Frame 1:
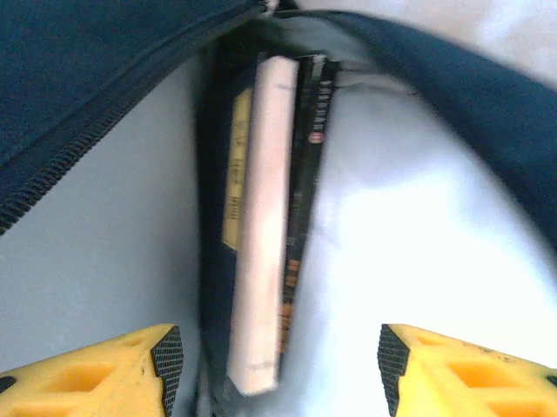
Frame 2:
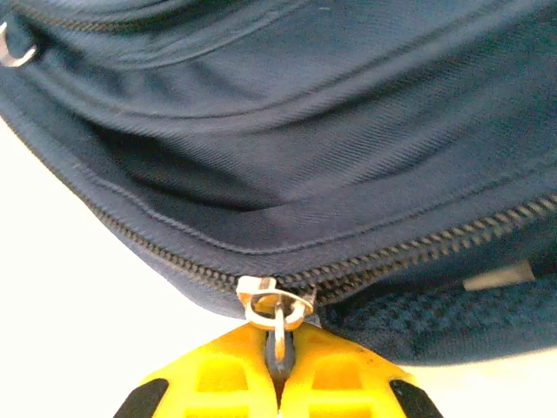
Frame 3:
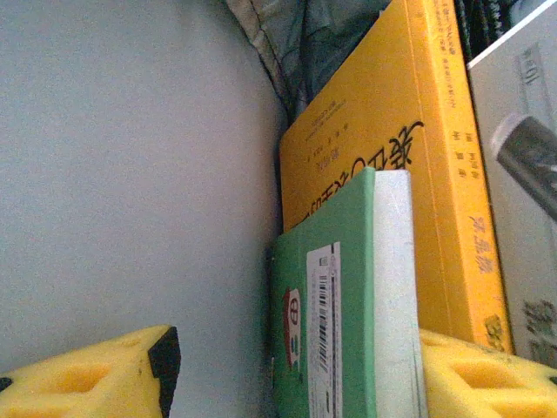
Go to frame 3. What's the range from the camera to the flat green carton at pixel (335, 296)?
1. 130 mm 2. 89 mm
2.
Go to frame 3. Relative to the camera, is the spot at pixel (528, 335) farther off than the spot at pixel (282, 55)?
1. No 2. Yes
1.
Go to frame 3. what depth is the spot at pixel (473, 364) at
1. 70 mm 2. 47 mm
1.
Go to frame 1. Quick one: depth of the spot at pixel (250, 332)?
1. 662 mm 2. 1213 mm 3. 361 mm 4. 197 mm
4.
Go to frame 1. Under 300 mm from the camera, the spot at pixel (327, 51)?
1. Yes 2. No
1.
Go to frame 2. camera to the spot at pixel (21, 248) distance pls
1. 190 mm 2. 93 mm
1.
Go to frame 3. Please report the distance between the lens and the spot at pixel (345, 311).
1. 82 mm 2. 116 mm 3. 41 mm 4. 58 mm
1.
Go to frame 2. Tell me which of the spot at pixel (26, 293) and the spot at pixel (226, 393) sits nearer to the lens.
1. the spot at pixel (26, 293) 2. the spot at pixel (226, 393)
2.
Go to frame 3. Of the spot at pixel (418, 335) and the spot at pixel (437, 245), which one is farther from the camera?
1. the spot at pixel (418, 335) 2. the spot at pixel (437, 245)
2.
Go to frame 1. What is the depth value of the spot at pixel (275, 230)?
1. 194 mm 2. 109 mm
1.
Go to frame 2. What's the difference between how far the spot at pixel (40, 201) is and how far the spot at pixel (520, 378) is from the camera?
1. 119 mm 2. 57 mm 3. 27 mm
2.
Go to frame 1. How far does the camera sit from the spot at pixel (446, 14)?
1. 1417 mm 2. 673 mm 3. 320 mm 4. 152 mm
4.
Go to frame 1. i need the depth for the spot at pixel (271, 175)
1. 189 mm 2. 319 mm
1.
